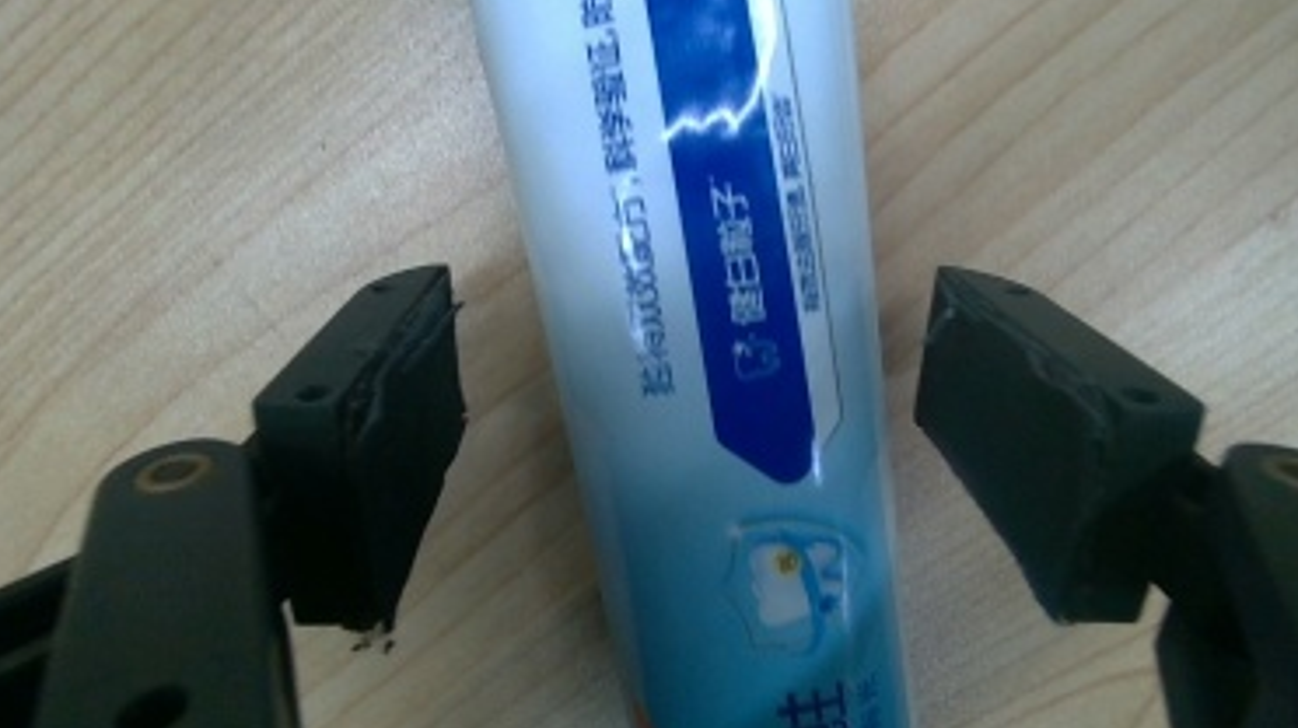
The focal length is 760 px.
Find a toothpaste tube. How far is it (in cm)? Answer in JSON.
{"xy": [662, 15], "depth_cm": 7.7}
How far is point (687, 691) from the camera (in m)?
0.089
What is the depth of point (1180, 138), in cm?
10.7
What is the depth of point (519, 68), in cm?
8.1
